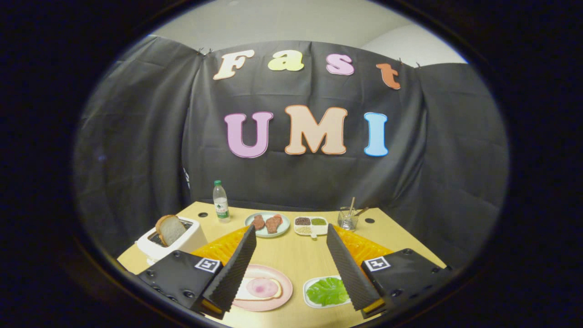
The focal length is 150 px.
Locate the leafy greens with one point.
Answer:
[328,291]

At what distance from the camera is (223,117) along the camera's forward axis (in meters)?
0.846

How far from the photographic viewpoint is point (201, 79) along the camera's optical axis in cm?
77.4

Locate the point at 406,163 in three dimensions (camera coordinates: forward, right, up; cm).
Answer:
(84.5, 78.3, 5.4)

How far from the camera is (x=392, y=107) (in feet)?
2.676

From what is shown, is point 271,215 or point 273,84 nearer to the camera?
point 271,215

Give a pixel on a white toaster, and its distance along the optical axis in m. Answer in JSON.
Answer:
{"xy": [193, 239], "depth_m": 0.290}

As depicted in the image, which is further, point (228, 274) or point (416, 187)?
point (416, 187)

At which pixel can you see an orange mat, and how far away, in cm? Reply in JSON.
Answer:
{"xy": [219, 248], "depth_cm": 8.9}

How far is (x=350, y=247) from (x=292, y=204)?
85.7 centimetres

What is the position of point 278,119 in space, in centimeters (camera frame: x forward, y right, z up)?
(84.3, -10.2, 34.9)

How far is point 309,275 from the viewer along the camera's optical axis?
1.069 feet

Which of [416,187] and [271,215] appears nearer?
[271,215]

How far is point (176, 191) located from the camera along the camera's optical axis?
0.746 m

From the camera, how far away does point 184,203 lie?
2.688ft

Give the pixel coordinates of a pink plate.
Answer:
(283, 300)

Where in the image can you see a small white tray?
(307,293)

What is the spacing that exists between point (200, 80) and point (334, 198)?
1422 millimetres

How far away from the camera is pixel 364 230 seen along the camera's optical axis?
57.9cm

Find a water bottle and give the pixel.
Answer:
(221, 201)

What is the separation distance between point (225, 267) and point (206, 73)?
53.21 inches

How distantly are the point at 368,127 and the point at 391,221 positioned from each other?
0.666m

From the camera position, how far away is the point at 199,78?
76.4 cm
